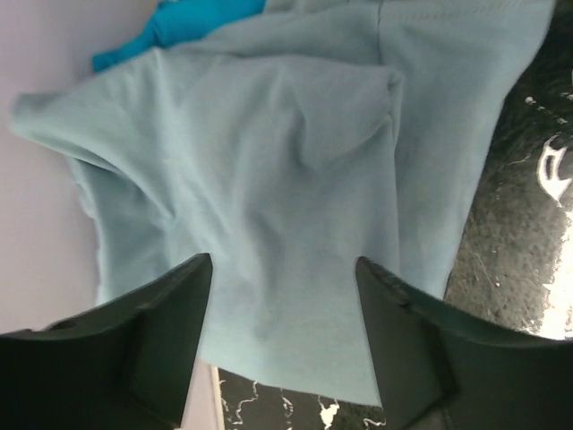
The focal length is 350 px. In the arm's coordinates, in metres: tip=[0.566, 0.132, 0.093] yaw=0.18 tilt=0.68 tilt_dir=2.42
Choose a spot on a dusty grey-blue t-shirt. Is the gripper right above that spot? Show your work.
Dusty grey-blue t-shirt: at (269, 161)
Going straight down, the gripper lands at: (307, 242)
Gap right in the picture ≈ -0.018 m
Gap up in the picture ≈ 0.039 m
Picture right, in the arm's axes = (cos(yaw), sin(yaw)) = (cos(0.18), sin(0.18)) = (0.984, 0.179)
Picture up, in the arm's axes = (-sin(yaw), cos(yaw)) = (-0.179, 0.984)
Move = gap right × picture right + gap up × picture up = -0.018 × (0.984, 0.179) + 0.039 × (-0.179, 0.984) = (-0.025, 0.035) m
New position = tip + move = (0.566, 0.132) + (-0.025, 0.035) = (0.541, 0.167) m
Distance to move = √((-0.025)² + 0.035²) = 0.043 m
Lined up (within 0.02 m)? 0.043 ≥ 0.02, so no
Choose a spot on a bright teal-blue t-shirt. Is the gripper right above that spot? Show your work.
Bright teal-blue t-shirt: at (179, 22)
Going straight down, the gripper lands at: (307, 242)
Gap right in the picture ≈ -0.099 m
Gap up in the picture ≈ 0.106 m
Picture right, in the arm's axes = (cos(yaw), sin(yaw)) = (cos(0.18), sin(0.18)) = (0.984, 0.179)
Picture up, in the arm's axes = (-sin(yaw), cos(yaw)) = (-0.179, 0.984)
Move = gap right × picture right + gap up × picture up = -0.099 × (0.984, 0.179) + 0.106 × (-0.179, 0.984) = (-0.116, 0.087) m
New position = tip + move = (0.566, 0.132) + (-0.116, 0.087) = (0.450, 0.219) m
Distance to move = √((-0.116)² + 0.087²) = 0.145 m
Lined up (within 0.02 m)? 0.145 ≥ 0.02, so no
